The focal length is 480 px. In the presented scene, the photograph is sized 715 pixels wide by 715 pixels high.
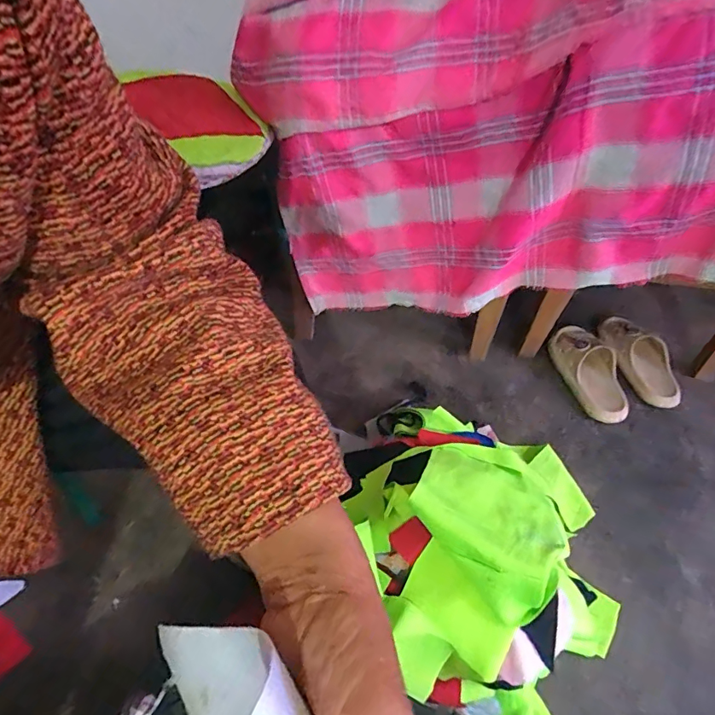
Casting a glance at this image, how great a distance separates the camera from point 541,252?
0.67m

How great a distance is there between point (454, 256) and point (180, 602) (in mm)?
622

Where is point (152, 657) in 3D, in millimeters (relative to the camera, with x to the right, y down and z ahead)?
(-256, 374, 596)

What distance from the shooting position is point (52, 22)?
0.557ft

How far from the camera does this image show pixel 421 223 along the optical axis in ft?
2.37

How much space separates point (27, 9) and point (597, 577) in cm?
82.9

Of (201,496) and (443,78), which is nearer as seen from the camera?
(201,496)

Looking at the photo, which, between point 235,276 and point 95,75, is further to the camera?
point 235,276

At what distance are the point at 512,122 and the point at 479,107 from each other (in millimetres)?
55

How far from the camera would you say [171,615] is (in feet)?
2.05

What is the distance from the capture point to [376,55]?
0.60m

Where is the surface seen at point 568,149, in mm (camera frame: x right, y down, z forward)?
(271, -267, 613)

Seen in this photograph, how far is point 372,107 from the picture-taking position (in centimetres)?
61.0

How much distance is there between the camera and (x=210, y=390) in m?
0.24

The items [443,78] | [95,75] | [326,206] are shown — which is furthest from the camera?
[326,206]

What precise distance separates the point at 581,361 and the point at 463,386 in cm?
22.2

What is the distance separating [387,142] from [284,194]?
6.93 inches

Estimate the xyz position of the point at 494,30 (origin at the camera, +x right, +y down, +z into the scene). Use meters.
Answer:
(0.159, -0.380, 0.555)

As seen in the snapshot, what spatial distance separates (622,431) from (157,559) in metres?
0.78

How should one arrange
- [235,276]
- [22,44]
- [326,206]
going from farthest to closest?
[326,206] > [235,276] > [22,44]

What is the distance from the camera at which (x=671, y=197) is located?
0.58 meters

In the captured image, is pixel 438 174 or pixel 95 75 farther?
pixel 438 174

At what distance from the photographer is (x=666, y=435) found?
83.9 centimetres
